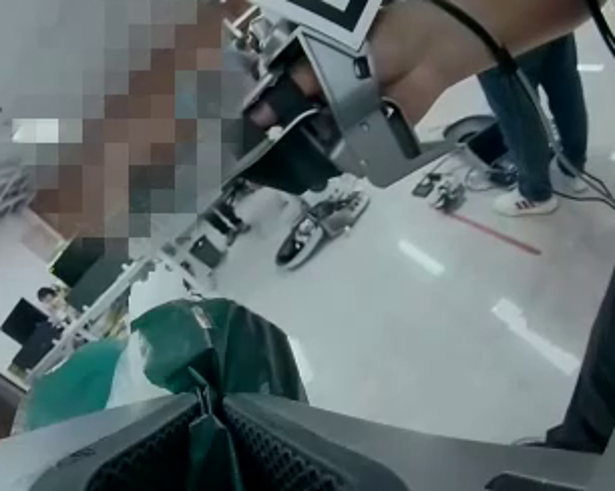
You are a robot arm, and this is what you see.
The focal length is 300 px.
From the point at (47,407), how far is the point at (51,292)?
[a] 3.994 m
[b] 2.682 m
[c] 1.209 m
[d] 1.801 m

a

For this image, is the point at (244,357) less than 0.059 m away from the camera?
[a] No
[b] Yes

a

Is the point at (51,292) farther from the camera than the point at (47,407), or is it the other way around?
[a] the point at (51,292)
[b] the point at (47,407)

a

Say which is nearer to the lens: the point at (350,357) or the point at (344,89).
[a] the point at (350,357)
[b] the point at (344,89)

b

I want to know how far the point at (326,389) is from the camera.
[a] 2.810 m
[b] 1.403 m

b

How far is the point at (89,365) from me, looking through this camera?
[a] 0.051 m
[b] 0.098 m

b

